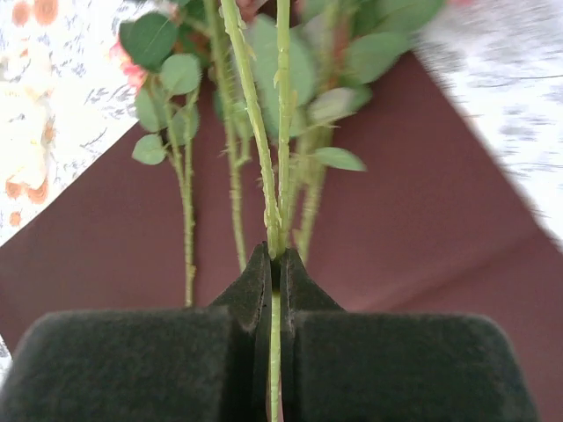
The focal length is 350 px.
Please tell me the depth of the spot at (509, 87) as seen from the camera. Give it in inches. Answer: 9.5
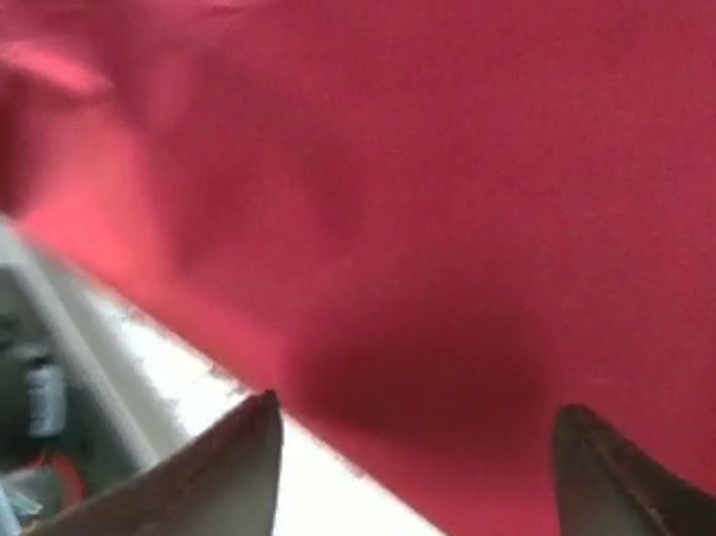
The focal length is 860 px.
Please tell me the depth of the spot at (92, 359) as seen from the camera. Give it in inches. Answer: 17.5
